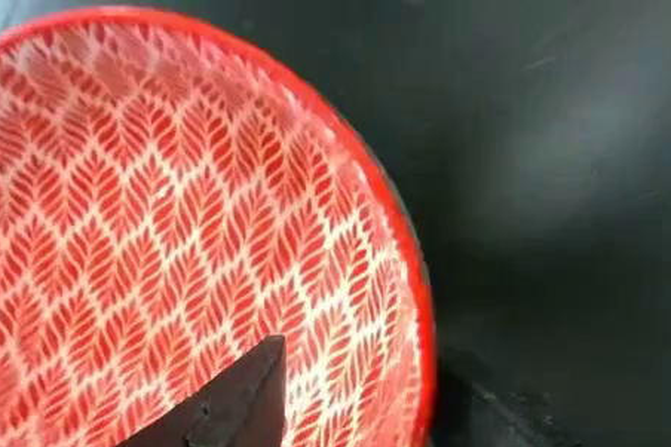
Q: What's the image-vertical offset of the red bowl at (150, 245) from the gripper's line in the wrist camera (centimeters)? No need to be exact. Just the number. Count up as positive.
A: 2
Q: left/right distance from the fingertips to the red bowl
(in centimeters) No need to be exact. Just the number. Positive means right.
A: -5
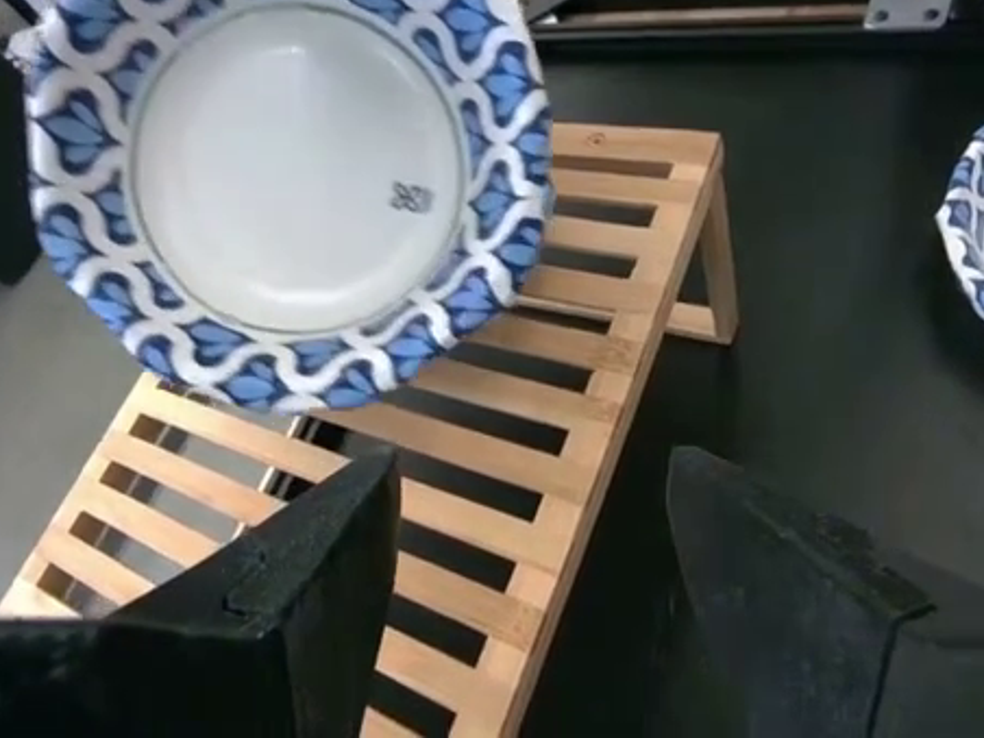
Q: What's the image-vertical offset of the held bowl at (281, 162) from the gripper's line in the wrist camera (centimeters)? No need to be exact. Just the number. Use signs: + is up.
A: 3
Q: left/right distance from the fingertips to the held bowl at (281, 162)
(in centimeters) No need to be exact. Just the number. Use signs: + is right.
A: -9
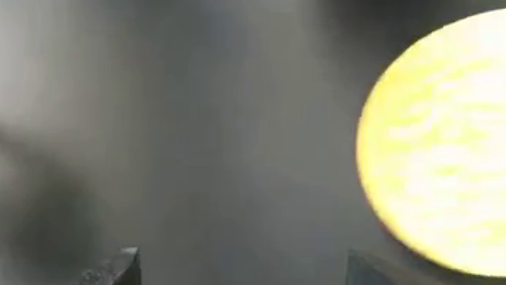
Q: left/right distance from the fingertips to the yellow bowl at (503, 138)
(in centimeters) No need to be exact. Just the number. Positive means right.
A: 15
